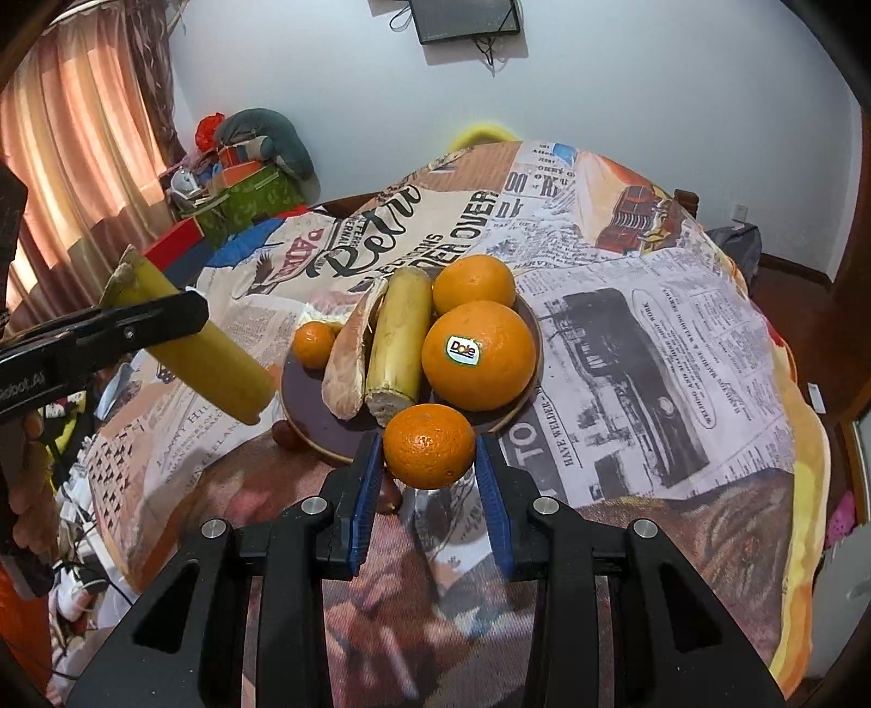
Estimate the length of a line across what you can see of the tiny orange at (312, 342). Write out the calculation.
Actual size: about 3.7 cm
Endpoints: (303, 368), (320, 321)
Apparent size = sqrt((320 - 303)^2 + (368 - 321)^2) = 50 px
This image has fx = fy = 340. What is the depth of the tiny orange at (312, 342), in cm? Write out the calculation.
Distance from the camera = focal length * actual size / apparent size = 340 * 3.7 / 50 = 25.2 cm
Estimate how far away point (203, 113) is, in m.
1.261
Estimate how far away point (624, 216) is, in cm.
36.9
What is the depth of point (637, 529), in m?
0.062
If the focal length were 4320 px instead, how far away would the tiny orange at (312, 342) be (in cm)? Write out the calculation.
Distance from the camera = focal length * actual size / apparent size = 4320 * 3.7 / 50 = 319.7 cm
